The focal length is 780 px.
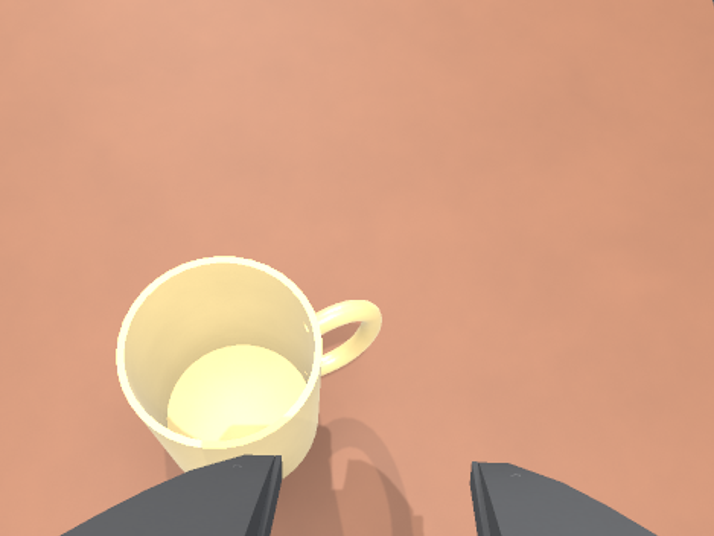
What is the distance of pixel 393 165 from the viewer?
0.49 metres

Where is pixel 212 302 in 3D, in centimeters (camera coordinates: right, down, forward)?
(-6.9, 1.6, 37.3)

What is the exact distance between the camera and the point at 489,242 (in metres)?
0.47

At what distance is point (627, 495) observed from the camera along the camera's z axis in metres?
0.41

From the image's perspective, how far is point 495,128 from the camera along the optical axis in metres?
0.51

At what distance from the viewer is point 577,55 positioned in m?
0.54

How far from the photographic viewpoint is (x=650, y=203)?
493mm

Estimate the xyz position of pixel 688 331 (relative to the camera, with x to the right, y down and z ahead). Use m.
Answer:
(0.197, 0.037, 0.457)

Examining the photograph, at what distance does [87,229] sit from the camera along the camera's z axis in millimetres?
462

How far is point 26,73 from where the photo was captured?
505mm

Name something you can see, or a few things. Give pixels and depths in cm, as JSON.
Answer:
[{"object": "mug", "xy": [232, 361], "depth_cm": 42.9}]
